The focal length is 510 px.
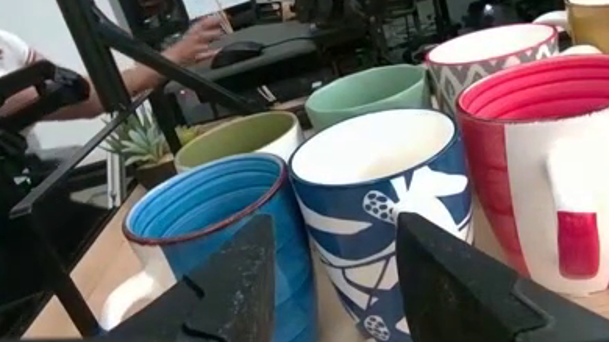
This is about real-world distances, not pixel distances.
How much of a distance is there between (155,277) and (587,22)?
289mm

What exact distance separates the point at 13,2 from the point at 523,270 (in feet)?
9.071

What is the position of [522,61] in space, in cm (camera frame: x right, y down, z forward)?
(13.0, -6.6, 30.5)

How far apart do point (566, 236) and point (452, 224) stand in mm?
43

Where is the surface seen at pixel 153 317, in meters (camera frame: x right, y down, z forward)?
(-0.019, 0.018, 0.063)

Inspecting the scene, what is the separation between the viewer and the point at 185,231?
278mm

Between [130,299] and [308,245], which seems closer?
[130,299]

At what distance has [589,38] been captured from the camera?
1.028 ft

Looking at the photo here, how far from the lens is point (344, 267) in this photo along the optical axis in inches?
9.29

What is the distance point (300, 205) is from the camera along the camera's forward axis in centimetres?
24.1

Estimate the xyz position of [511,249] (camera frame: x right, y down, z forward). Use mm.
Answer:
(105, 40, 264)

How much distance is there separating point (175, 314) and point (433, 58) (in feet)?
1.033

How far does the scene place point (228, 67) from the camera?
1.028 metres

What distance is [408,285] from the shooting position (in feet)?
0.318

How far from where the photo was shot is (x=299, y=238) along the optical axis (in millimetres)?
250

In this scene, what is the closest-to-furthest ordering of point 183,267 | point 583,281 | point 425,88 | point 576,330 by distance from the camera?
point 576,330 → point 183,267 → point 583,281 → point 425,88

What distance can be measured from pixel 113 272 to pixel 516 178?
43.2 centimetres

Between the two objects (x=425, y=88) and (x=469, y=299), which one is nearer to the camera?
(x=469, y=299)

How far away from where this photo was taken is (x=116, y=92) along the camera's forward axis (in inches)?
28.42

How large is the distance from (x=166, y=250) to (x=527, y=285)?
0.172m

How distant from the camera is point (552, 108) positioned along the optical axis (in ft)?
0.901

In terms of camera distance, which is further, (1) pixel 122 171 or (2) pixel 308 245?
(1) pixel 122 171

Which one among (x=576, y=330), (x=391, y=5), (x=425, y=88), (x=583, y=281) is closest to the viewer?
(x=576, y=330)
